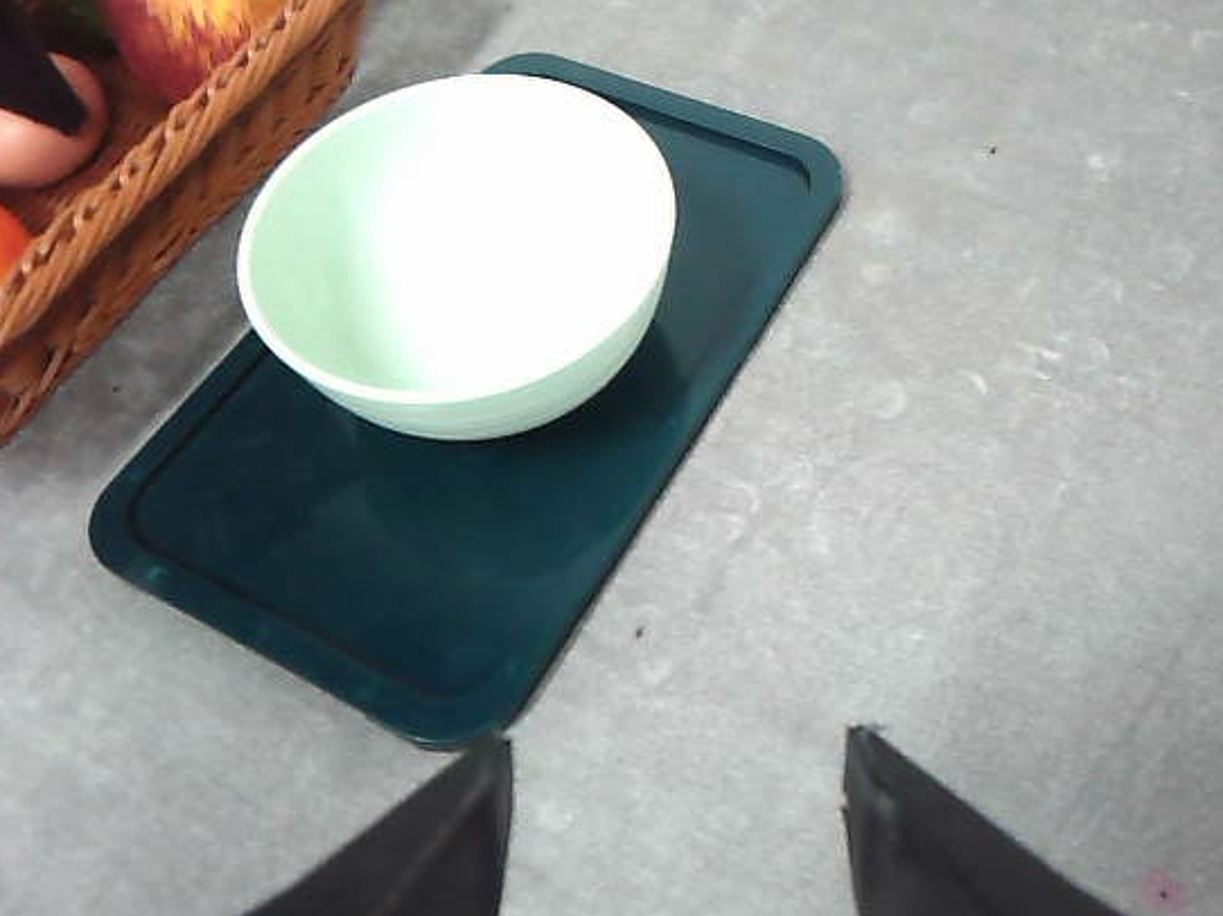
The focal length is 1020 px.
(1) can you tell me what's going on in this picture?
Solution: a pale green bowl sits on a dark teal tray on a grey surface. a brown wicker basket with fruit-like items is in the top left corner, and two dark gripper fingers poke in at the bottom.
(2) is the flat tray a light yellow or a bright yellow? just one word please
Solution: teal
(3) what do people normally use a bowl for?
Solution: it's normally used for holding or serving food.
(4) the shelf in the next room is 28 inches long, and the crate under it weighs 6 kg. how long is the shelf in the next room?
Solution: the shelf is 28 inches long.
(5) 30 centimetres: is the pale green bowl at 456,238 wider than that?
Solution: no
